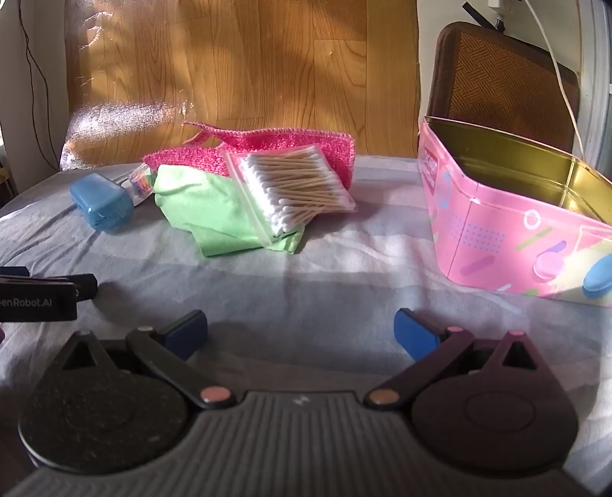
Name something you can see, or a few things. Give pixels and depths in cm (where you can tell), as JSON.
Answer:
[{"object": "pink tin", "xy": [508, 233], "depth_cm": 14.1}, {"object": "pink knitted cloth", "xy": [268, 147]}, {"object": "green cloth", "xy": [199, 207], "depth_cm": 22.7}]

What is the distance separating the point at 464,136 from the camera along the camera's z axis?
0.370 meters

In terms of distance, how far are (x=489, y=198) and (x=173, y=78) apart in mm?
550

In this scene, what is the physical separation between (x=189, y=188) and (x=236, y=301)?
0.385ft

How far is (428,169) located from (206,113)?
0.402 m

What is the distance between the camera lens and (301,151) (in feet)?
0.783

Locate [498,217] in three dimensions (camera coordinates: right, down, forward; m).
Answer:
(0.119, -0.016, 0.139)

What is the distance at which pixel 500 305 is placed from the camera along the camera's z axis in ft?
0.498

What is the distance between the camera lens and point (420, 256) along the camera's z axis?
0.199 metres

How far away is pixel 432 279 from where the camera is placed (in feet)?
0.583

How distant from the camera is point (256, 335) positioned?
0.147 m

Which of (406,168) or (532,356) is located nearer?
(532,356)

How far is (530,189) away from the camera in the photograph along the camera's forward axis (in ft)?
1.117

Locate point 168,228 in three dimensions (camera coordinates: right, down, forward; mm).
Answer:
(-118, -14, 239)

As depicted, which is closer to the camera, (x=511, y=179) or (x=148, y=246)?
(x=148, y=246)

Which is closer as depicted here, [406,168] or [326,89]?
[406,168]

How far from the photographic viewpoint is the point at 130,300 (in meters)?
0.165

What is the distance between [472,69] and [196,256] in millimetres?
504
